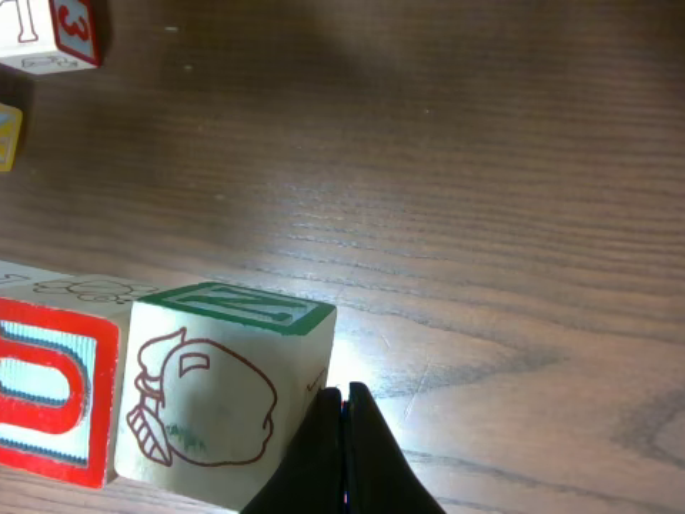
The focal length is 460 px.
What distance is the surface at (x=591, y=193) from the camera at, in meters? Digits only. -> 0.196
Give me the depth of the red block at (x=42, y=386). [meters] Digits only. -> 0.075
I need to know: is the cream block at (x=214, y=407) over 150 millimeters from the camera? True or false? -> false
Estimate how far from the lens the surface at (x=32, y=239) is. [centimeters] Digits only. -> 21.7
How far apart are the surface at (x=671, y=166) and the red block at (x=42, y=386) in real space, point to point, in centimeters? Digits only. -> 22.7
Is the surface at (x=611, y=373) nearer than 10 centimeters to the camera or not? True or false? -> false
